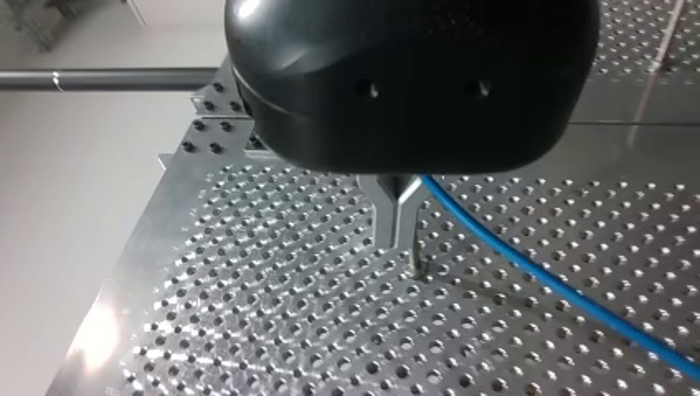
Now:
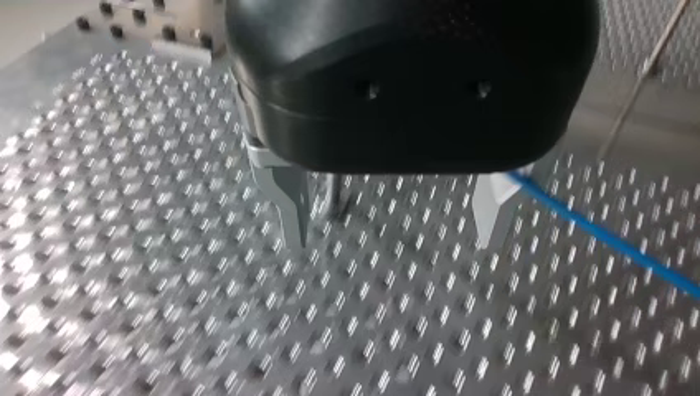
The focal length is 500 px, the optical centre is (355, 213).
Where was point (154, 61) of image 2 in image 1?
[252, 171]
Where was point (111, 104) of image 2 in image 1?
[235, 217]
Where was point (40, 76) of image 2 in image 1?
[177, 204]
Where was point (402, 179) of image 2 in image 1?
[462, 234]
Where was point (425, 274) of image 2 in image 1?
[495, 315]
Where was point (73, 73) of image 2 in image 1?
[198, 196]
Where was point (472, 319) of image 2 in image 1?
[536, 344]
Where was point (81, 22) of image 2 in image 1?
[186, 145]
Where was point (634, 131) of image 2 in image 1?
[650, 140]
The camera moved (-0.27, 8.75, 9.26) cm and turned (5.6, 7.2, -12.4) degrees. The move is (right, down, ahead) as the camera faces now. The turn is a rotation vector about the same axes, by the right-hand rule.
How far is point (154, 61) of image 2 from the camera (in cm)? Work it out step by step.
Match in image 1: (252, 171)
Lens distortion: small
Without the rotation = (252, 171) rotated by (-5.6, -7.2, 12.4) degrees = (192, 190)
Parallax in y = 190 − 61 = 129 px
Pixels from centre = 190 − 213 = -23 px
Depth = (focal length × move down − pixels from centre × move ahead) ÷ parallax = (500 × 8.75 − (-23) × 9.26) ÷ 129 = (4375 − (-212.98)) ÷ 129 = 4587.98 ÷ 129 = 35.6 cm
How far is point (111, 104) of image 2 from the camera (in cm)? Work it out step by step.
Match in image 1: (235, 217)
Lens distortion: small
Without the rotation = (235, 217) rotated by (-5.6, -7.2, 12.4) degrees = (163, 233)
Parallax in y = 233 − 104 = 129 px
Pixels from centre = 233 − 213 = 20 px
Depth = (focal length × move down − pixels from centre × move ahead) ÷ parallax = (500 × 8.75 − 20 × 9.26) ÷ 129 = (4375 − 185.2) ÷ 129 = 4189.8 ÷ 129 = 32.5 cm
